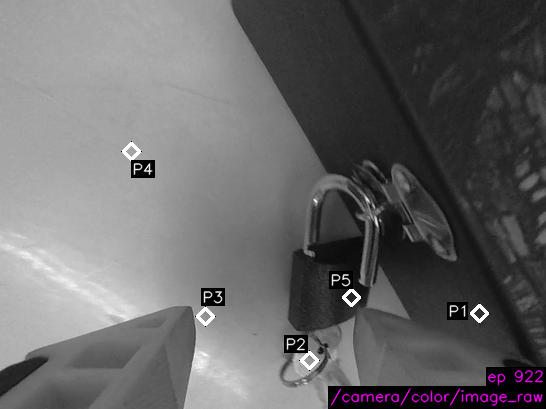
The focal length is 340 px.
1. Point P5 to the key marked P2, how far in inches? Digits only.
1.6
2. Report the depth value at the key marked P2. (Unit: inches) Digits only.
5.4
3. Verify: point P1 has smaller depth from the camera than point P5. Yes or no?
yes
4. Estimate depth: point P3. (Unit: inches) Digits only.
5.1
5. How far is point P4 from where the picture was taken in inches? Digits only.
4.7
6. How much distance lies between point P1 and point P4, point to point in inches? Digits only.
4.5
